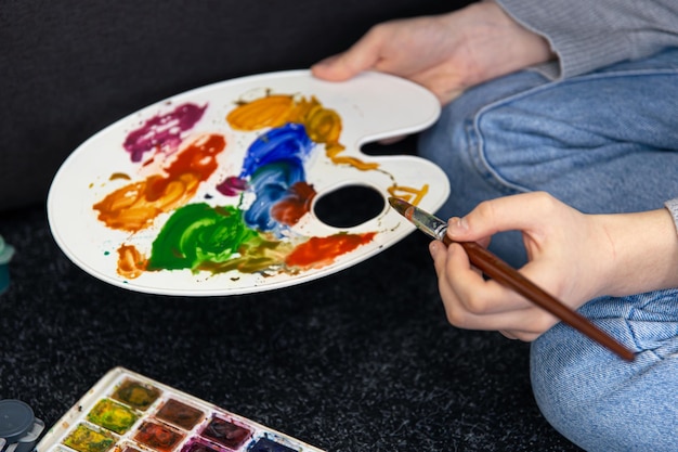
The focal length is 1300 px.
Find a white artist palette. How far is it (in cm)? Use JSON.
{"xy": [243, 184], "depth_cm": 100.8}
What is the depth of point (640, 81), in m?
1.07
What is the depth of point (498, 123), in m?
1.08
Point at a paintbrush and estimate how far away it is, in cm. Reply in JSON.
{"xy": [508, 278], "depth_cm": 81.1}
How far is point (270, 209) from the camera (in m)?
0.98
